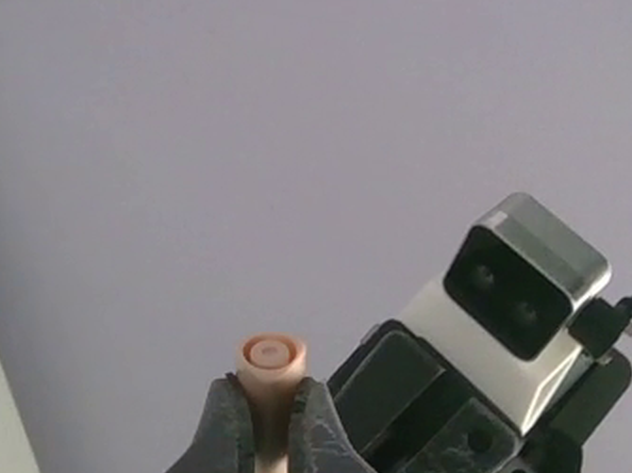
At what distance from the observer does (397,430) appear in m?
0.25

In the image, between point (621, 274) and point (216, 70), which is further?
point (216, 70)

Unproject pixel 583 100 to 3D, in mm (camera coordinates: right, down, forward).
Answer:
(235, -118, 735)

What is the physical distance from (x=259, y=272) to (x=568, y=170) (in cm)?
29.0

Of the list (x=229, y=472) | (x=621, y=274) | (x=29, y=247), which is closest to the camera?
(x=229, y=472)

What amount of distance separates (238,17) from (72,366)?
362 mm

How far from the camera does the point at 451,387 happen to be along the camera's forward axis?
0.26m

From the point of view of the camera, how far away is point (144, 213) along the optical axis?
76.0 cm

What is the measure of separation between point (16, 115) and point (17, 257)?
0.14 meters

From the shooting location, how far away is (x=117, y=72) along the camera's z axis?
2.543ft

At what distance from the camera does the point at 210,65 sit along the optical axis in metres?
0.77

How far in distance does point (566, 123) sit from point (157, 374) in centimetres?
43.4

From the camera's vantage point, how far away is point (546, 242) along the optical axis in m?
0.26

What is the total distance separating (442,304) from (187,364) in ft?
1.65

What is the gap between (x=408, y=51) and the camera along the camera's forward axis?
75.3 centimetres

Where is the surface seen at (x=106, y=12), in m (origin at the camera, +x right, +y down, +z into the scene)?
(-0.200, -0.212, 0.782)

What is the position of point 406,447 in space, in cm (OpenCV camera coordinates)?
(2.8, 6.7, 25.2)

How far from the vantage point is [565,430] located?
0.33m

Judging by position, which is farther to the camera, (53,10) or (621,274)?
(53,10)

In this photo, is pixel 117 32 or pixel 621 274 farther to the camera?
pixel 117 32

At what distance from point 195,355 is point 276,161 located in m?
0.19

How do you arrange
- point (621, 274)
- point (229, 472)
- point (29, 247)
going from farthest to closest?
point (29, 247) → point (621, 274) → point (229, 472)

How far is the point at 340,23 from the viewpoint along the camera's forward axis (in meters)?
0.76
